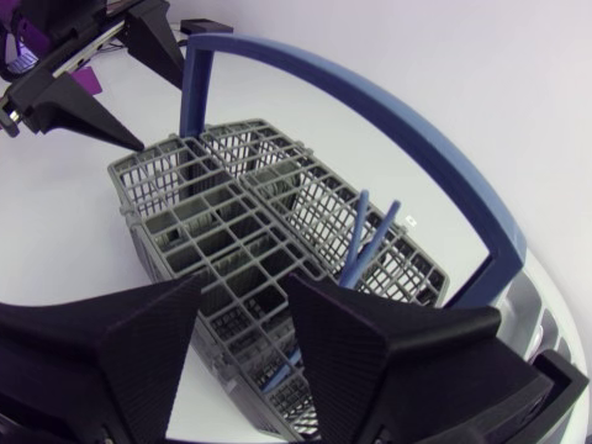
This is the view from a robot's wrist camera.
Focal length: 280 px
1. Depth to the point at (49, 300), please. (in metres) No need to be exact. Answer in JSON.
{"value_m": 0.19}
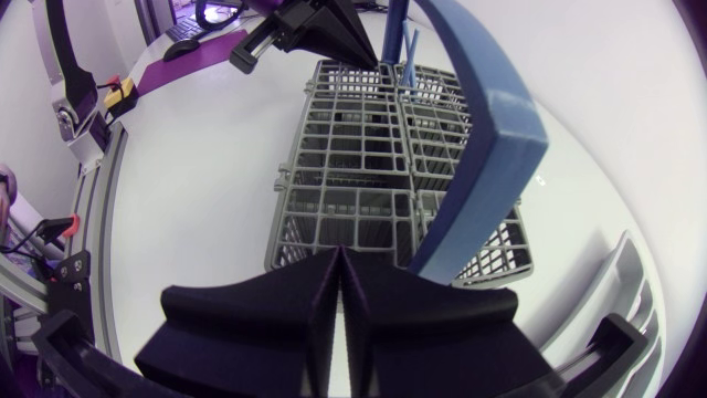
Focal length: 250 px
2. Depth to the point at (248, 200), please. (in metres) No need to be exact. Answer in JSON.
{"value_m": 0.27}
